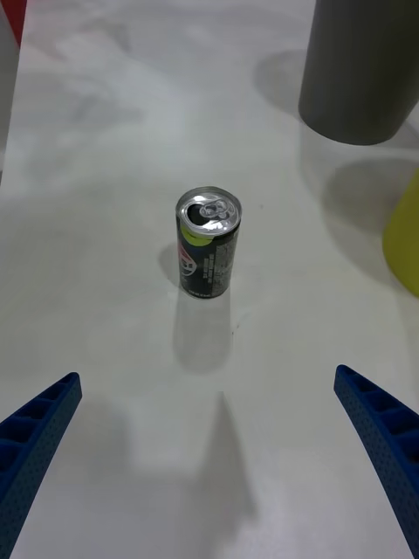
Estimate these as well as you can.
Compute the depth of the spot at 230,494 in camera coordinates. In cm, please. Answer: about 25.1 cm
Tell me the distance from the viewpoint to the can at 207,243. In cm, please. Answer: about 26.3 cm
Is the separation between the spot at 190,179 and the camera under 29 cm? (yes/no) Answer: no
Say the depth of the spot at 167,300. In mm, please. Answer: about 335 mm
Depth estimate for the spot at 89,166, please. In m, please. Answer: about 0.433 m
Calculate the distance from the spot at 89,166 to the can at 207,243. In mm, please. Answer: about 254 mm
